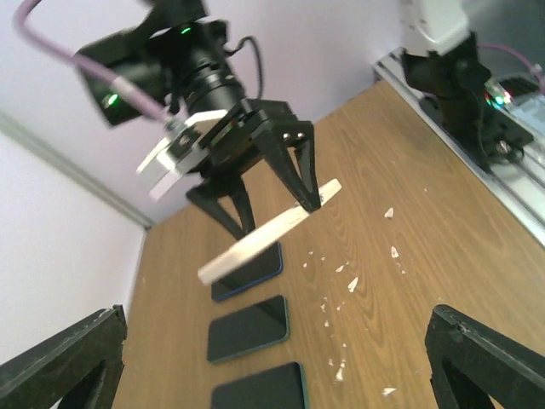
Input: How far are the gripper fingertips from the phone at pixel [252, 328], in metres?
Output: 0.429 meters
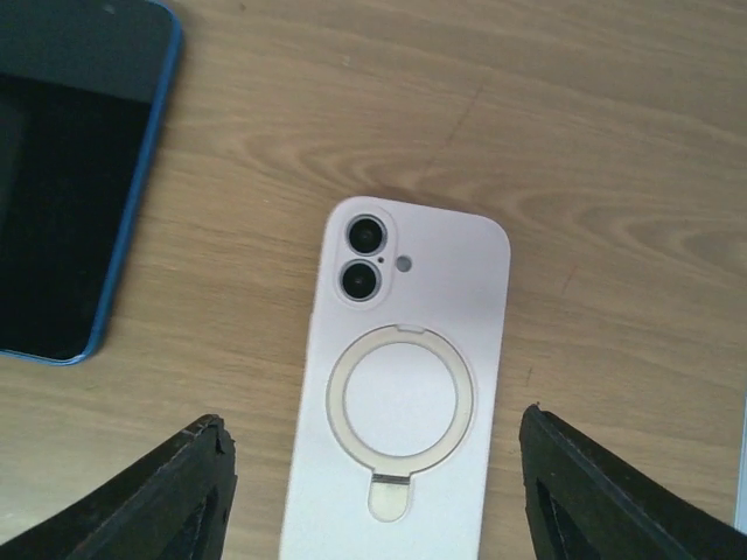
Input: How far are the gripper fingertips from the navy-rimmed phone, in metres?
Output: 0.184 meters
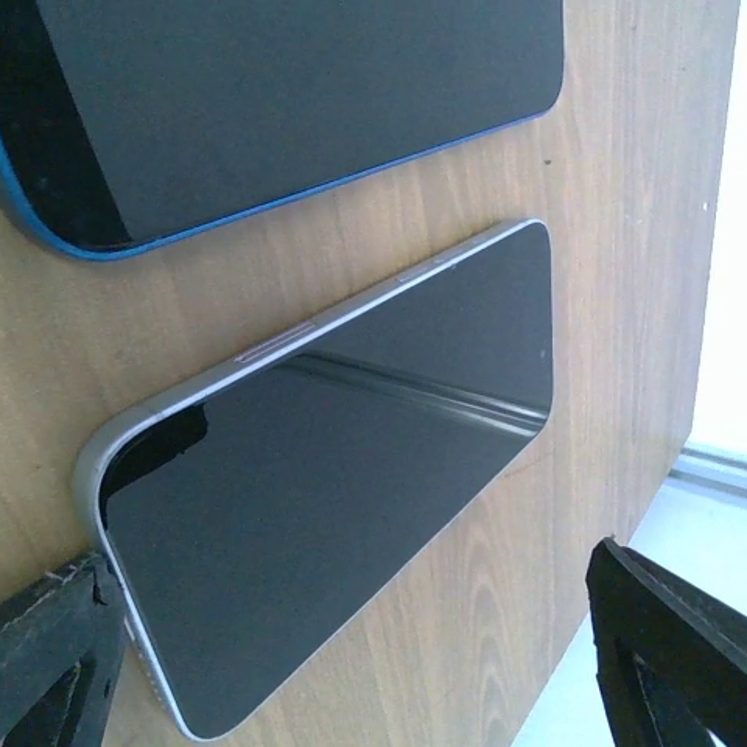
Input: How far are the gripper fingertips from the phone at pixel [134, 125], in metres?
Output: 0.075 meters
